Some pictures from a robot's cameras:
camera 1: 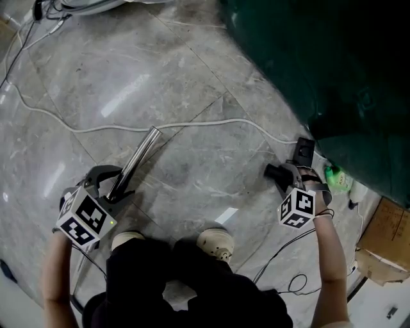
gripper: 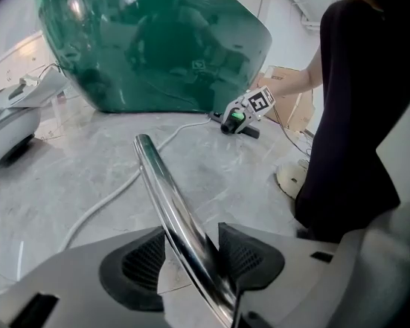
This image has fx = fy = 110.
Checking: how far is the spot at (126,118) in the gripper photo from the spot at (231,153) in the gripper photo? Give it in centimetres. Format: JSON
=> {"value_cm": 39.4}
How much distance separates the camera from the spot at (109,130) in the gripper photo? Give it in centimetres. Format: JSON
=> {"value_cm": 26.7}
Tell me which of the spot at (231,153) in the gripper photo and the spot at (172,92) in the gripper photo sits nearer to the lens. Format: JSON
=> {"value": "spot at (231,153) in the gripper photo"}
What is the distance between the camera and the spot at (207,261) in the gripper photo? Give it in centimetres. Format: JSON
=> {"value_cm": 7.7}
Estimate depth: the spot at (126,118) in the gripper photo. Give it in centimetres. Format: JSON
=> {"value_cm": 34.9}
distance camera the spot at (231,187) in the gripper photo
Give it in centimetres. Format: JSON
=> {"value_cm": 21.9}
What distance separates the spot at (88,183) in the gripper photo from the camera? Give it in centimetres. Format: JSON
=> {"value_cm": 13.3}
